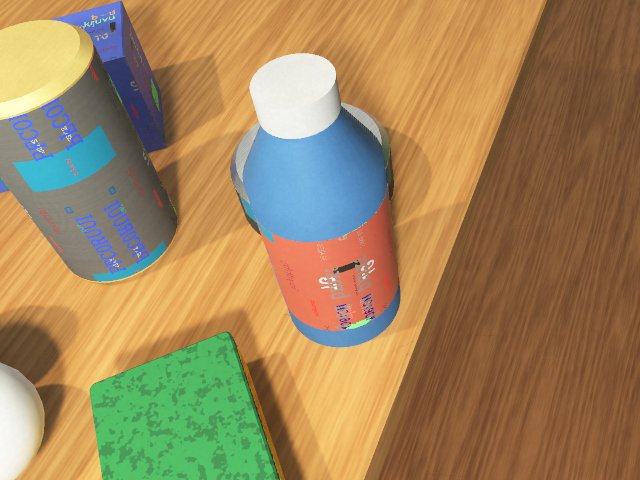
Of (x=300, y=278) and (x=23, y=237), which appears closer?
(x=300, y=278)

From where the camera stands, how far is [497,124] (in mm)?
393

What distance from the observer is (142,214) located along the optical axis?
1.114ft

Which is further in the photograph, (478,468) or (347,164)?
(478,468)

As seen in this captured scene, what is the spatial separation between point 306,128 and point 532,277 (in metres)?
0.901

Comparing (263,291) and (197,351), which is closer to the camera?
(197,351)

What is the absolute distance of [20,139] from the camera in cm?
28.0

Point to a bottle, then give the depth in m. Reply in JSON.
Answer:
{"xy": [321, 204], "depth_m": 0.243}

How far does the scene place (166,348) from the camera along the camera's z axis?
1.087ft

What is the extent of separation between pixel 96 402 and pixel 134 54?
0.216 m

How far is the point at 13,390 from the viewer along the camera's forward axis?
280 mm

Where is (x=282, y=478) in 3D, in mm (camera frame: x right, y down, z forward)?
(-15, 94, 268)

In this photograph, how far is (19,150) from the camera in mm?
284

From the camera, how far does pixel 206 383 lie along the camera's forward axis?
0.280 metres

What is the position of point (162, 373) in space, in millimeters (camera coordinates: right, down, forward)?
(-66, 56, 286)

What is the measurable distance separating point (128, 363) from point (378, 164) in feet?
0.536

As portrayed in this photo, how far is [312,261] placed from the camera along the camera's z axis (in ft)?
0.869

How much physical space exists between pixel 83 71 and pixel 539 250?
0.928 meters
